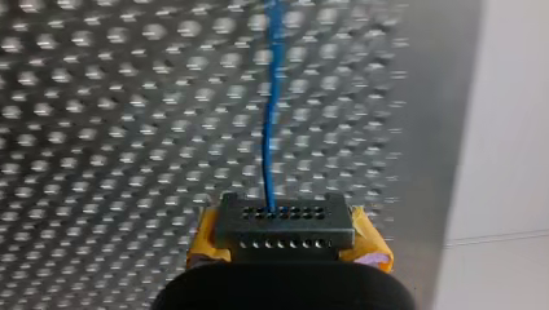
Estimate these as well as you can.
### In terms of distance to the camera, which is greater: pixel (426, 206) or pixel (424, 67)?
Probably pixel (426, 206).

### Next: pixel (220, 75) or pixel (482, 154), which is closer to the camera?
It's pixel (220, 75).

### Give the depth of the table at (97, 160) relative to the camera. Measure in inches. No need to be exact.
Maybe 10 inches.

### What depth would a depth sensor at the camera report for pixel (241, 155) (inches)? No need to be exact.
Looks like 11 inches.

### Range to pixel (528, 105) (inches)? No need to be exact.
11 inches.

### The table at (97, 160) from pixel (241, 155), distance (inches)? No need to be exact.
About 4 inches apart.

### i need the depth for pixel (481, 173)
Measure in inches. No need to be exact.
About 12 inches.

